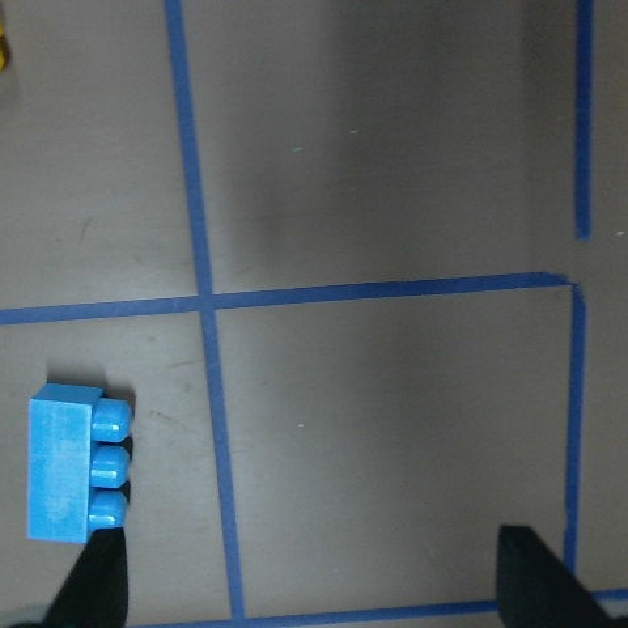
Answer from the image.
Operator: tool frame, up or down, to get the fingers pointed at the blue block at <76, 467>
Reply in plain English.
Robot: To aim directly at the blue block at <76, 467>, the end effector must shift, in its own frame, down.
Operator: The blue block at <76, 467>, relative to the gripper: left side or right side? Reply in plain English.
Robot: From the hand's current position, the blue block at <76, 467> is to the left.
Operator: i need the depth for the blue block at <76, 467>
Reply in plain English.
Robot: The range from the camera to the blue block at <76, 467> is 0.371 m.
